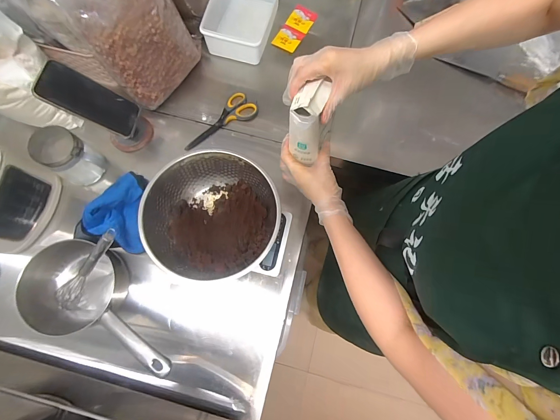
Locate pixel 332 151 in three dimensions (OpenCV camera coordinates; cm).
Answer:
(12.1, -13.7, 65.6)

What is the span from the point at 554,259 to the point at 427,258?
0.344ft

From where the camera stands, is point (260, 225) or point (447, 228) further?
point (260, 225)

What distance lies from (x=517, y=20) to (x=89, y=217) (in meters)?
0.71

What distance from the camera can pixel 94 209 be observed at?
0.53 m

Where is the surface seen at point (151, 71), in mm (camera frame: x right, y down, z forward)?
(-267, -289, 587)

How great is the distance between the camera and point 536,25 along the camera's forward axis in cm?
35.0

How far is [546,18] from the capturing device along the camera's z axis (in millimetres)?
340

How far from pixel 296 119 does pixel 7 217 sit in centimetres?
53.0

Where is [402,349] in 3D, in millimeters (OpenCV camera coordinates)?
(137, 156, 315)

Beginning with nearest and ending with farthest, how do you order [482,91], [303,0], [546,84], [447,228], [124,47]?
[447,228], [546,84], [124,47], [482,91], [303,0]

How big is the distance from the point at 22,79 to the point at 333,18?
84.7 cm

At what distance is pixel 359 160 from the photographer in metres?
0.66

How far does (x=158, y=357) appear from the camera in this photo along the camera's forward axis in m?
0.44

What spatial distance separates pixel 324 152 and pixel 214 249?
268 mm

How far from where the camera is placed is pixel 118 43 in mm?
525

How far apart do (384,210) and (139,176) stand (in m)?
0.49

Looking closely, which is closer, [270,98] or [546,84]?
[546,84]

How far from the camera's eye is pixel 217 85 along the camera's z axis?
2.567 ft

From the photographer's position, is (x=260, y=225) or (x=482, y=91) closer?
(x=260, y=225)

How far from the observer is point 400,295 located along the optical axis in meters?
0.36

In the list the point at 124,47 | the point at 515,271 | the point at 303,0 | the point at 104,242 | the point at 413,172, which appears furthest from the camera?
the point at 303,0

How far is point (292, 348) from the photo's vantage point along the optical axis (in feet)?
4.14
